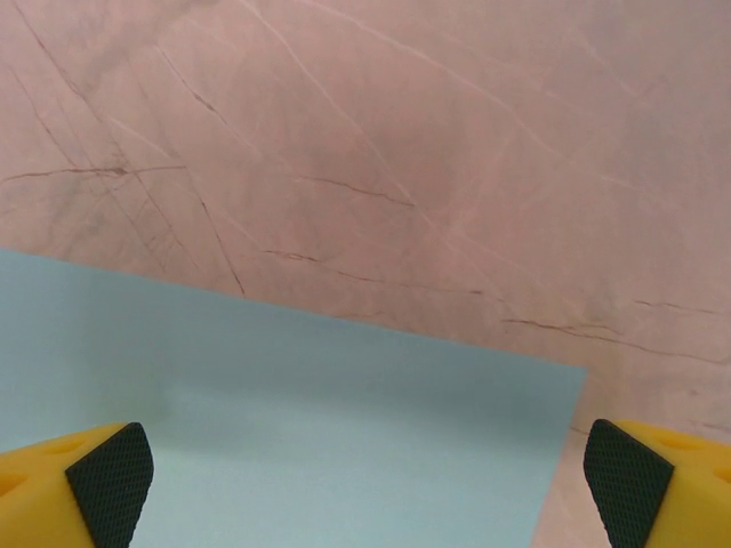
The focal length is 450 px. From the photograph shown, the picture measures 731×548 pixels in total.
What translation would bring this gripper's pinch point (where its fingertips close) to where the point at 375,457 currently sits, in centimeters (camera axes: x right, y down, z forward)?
(0.2, 0.8, 1.2)

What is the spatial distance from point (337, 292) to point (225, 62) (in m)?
0.052

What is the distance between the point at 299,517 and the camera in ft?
0.358

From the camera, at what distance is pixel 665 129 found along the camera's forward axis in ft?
0.287

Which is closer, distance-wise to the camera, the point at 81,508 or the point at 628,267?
the point at 81,508

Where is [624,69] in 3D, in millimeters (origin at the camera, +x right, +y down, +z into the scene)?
(51, -40, 86)

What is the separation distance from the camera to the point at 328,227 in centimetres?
9.4

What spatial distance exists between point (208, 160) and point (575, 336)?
87 mm

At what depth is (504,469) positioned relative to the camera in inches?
4.10

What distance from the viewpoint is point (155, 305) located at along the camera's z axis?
100mm

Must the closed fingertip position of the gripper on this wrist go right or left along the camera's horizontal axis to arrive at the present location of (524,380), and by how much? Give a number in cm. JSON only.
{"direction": "right", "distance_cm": 3.5}

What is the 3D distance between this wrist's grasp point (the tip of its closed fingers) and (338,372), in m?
0.017

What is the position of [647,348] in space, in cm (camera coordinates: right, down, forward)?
(6.2, 1.6, 9.7)

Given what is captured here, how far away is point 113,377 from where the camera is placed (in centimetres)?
10.4

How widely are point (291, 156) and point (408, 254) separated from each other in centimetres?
3.1

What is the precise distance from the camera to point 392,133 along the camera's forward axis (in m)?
0.090

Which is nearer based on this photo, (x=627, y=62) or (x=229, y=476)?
(x=627, y=62)

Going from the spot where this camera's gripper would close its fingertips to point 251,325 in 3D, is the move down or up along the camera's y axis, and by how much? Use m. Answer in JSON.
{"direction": "up", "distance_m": 0.024}

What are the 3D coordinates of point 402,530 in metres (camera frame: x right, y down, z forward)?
(0.010, 0.062, 0.109)

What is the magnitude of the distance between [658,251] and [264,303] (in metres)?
0.084

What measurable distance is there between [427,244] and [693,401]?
6.9 cm

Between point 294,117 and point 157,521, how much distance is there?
0.103 metres

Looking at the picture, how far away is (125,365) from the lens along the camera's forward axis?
103 millimetres

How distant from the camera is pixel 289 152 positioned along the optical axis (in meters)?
0.092
